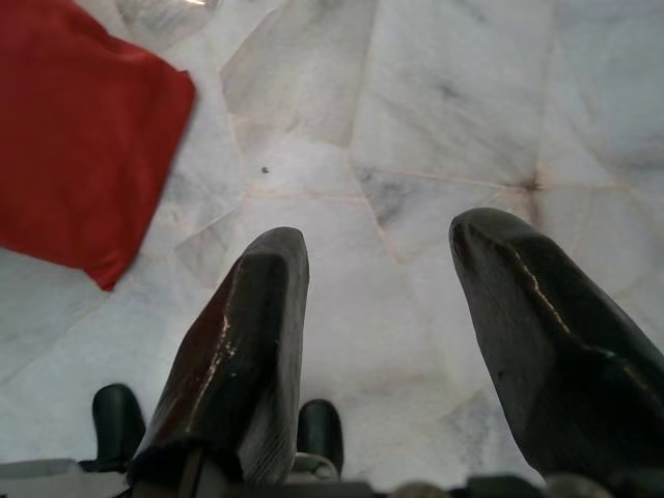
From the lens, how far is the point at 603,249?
0.689 m

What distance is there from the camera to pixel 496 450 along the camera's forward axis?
0.638 m

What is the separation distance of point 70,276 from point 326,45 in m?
0.602

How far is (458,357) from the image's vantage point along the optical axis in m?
0.661

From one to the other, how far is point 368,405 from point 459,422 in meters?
0.142

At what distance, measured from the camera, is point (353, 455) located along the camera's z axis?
0.641 m

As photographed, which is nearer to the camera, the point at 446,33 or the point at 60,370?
the point at 60,370

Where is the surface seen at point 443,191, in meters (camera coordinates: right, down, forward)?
(0.190, -0.092, 0.708)

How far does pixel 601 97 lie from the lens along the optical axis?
2.501ft

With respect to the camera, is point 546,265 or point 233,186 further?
point 233,186

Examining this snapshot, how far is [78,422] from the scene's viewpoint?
2.169ft

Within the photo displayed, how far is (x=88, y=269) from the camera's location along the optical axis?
0.663m

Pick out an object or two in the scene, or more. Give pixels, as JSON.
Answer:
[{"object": "pillow", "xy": [73, 146]}]

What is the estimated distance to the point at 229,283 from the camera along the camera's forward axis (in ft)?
0.230

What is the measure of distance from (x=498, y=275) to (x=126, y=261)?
27.93 inches

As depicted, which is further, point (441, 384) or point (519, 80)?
point (519, 80)

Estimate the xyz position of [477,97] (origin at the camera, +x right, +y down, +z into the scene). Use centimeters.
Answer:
(25.9, -26.4, 73.7)

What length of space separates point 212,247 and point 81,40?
0.344m
